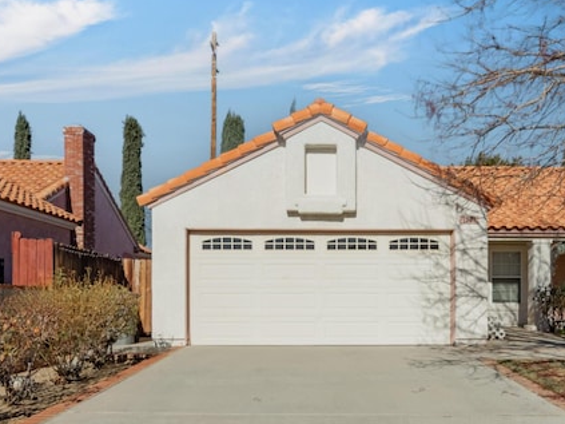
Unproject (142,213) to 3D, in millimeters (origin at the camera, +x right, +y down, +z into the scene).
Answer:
(-6909, 173, 35825)

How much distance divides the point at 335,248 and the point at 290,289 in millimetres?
1297

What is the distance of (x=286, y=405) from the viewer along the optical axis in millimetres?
8223

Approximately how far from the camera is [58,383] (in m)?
10.4

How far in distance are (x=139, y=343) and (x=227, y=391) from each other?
6665 millimetres

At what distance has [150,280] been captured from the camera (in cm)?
1645

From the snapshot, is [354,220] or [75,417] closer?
[75,417]

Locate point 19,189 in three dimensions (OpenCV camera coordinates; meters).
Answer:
(-6.61, -0.50, 18.47)

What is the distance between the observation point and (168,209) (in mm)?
15108

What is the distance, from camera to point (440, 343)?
14571 millimetres

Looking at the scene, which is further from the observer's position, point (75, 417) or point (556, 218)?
point (556, 218)

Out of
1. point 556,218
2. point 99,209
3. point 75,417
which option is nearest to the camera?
point 75,417

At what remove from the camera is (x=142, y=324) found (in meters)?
16.3

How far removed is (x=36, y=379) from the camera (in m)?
10.8

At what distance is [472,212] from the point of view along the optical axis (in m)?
14.8

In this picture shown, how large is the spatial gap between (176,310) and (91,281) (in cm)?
180

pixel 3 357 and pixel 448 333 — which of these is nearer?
pixel 3 357

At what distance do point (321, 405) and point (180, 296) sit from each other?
7.10 metres

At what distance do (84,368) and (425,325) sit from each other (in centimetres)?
705

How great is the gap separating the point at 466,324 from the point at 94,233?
12.3 m

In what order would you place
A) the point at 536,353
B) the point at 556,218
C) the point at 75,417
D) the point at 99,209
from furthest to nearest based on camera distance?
the point at 99,209, the point at 556,218, the point at 536,353, the point at 75,417

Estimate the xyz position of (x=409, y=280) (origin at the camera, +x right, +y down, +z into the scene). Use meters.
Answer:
(2.70, 1.46, 14.76)

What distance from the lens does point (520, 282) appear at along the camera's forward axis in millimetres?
19084
